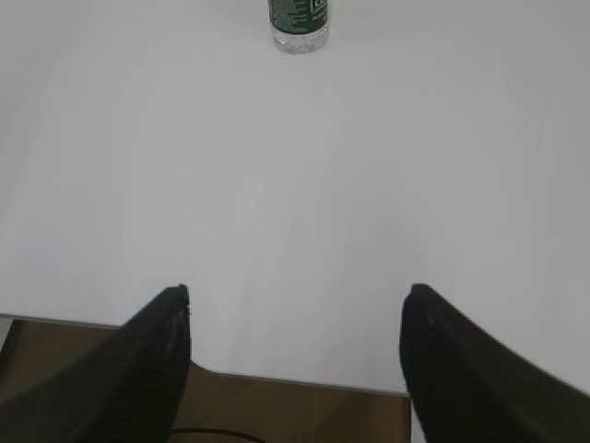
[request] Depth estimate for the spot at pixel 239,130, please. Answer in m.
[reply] Around 0.421m.
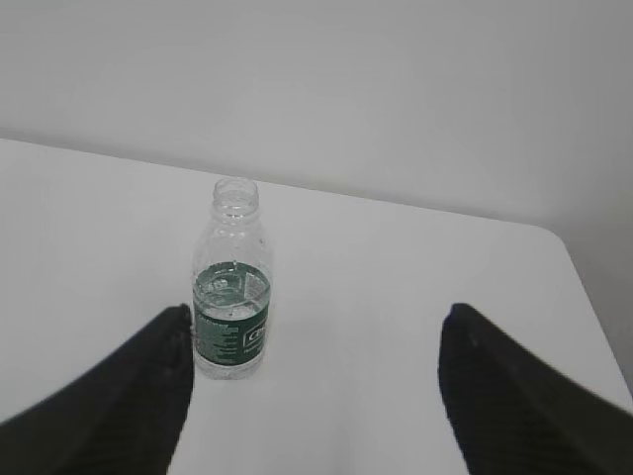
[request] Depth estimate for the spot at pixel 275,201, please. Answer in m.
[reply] Around 0.590m.
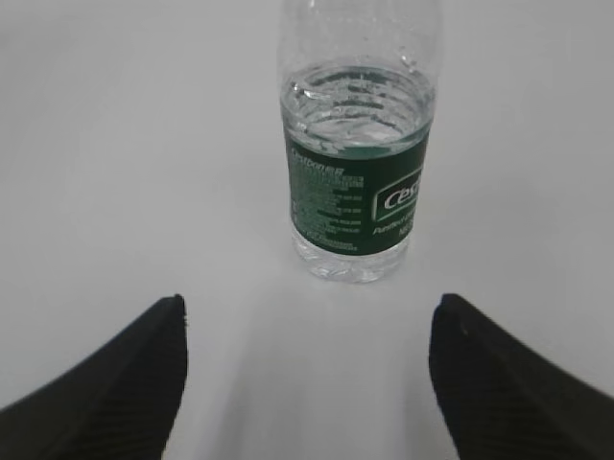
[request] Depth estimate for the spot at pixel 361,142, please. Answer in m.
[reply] Around 0.165m.
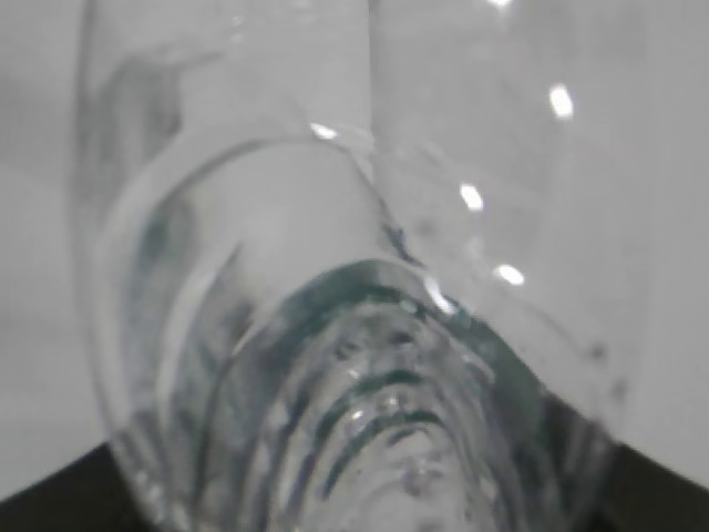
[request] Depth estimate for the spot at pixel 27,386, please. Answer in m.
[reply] Around 0.226m.
